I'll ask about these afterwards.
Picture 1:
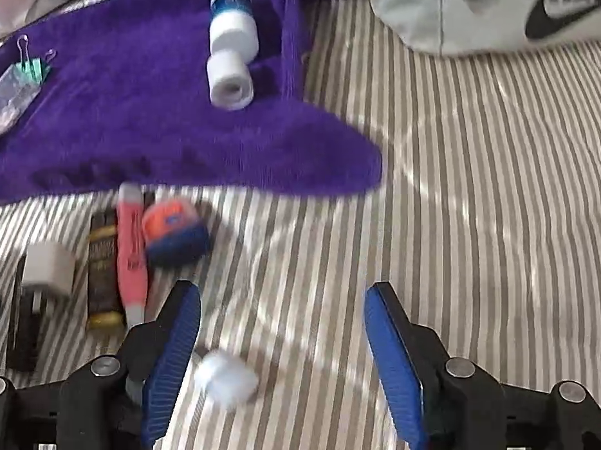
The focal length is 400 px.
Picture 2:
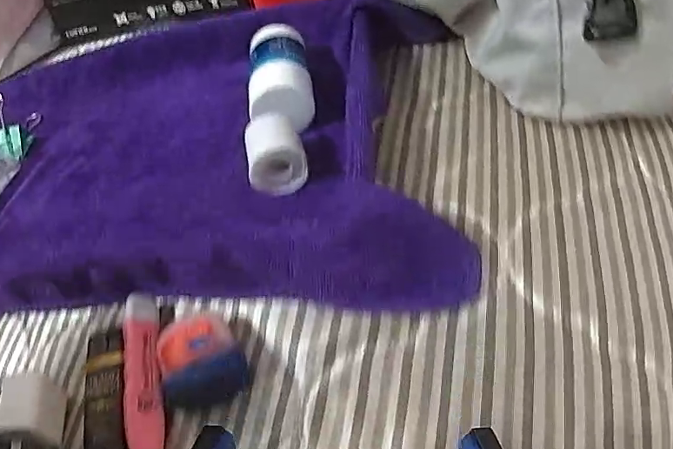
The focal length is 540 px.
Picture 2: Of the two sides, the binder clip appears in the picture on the left.
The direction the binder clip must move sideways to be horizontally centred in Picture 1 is right.
